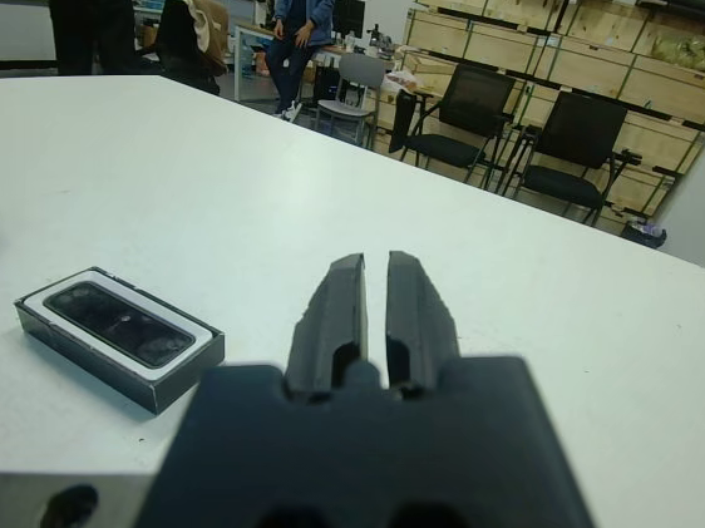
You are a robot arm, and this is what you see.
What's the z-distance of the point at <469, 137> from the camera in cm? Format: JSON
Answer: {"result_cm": 278}
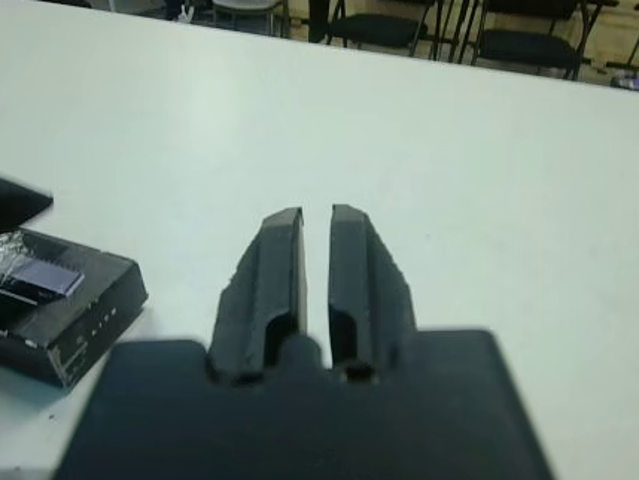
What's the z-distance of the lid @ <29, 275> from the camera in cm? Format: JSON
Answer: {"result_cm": 19}
